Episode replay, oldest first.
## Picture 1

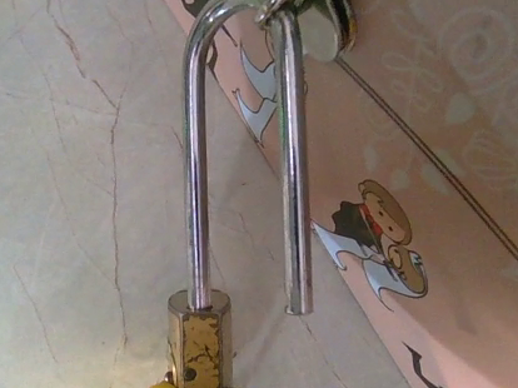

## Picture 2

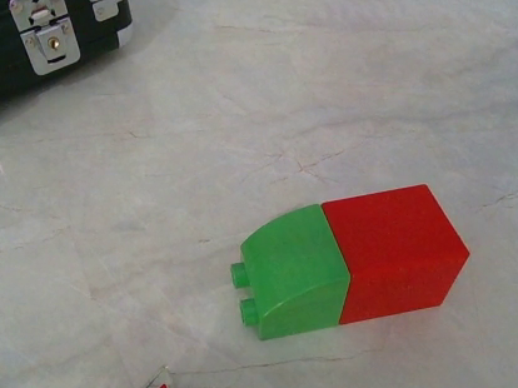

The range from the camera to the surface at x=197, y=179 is 23 cm.
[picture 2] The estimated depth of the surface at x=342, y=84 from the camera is 28 cm.
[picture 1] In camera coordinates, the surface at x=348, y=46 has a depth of 7 cm.
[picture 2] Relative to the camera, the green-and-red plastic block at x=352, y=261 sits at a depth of 16 cm.
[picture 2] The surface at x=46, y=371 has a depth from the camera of 16 cm.
